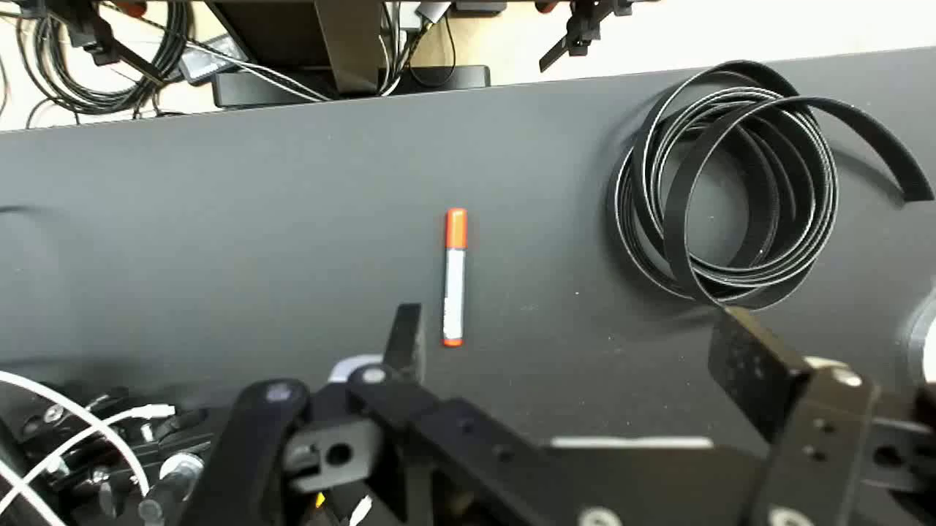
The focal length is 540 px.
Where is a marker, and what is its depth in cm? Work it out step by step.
Position in the image: (453, 307)
Opposite edges: (452, 346), (456, 208)
Apparent span = sqrt((456 - 452)**2 + (346 - 208)**2) = 138 px
True span ~ 13.0 cm
Distance = focal length * true span / apparent span = 540 * 13.0 / 138 = 50.9 cm
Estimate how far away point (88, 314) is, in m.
0.46
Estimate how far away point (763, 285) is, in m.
0.47
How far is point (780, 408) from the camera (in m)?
0.13
